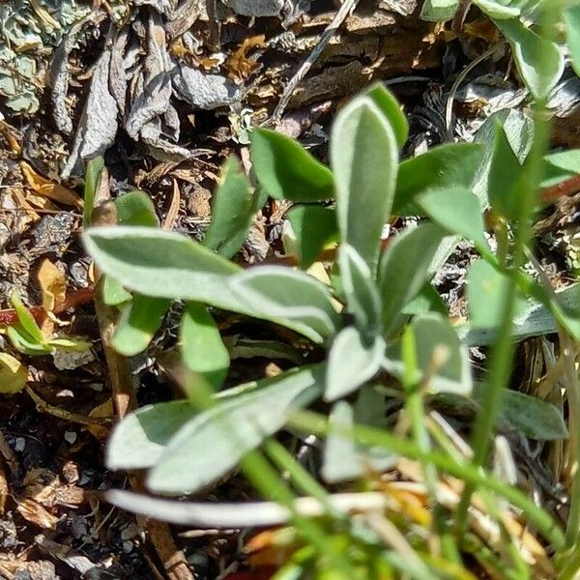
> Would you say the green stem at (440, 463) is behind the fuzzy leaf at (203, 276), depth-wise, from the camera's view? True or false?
false
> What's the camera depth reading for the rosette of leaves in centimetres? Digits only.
14.5
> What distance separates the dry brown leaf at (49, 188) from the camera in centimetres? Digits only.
18.0
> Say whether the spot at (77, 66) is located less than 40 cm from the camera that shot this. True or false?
true
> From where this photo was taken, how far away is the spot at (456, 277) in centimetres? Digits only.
17.9
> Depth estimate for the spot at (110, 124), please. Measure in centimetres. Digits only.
17.7
